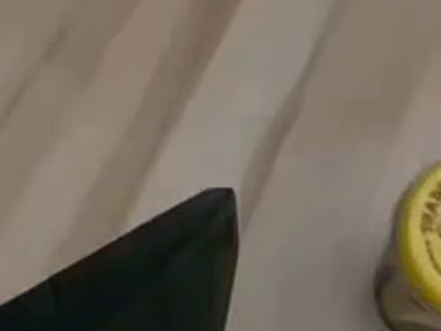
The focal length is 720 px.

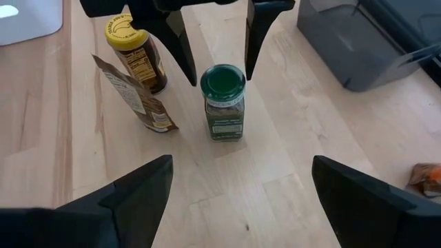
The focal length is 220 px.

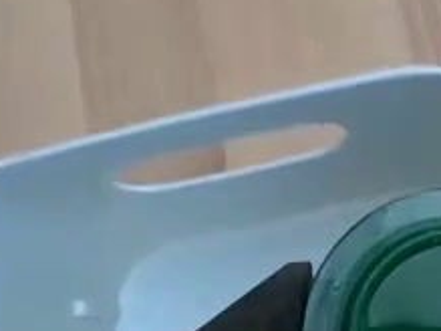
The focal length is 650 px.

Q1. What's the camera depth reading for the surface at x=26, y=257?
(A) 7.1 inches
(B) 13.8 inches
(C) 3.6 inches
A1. (A)

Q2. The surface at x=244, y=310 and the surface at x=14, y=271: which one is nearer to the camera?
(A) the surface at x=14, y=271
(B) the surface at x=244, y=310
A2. (B)

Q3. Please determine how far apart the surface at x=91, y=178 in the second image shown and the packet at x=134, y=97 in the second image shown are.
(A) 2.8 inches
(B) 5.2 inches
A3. (B)

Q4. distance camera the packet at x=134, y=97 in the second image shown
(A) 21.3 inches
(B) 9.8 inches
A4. (B)

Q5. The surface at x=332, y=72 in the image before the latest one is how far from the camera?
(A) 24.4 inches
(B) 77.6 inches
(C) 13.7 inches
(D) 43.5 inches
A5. (C)

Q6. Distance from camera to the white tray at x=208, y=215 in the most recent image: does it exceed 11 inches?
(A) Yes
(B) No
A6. (B)

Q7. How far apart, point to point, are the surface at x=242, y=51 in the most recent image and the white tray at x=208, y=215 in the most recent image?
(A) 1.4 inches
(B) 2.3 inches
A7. (B)

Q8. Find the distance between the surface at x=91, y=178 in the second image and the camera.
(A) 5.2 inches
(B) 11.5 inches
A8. (B)

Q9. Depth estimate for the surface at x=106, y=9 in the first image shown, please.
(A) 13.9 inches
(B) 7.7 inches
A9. (A)

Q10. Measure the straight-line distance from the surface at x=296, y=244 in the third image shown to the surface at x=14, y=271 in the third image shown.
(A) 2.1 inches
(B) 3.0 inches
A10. (B)

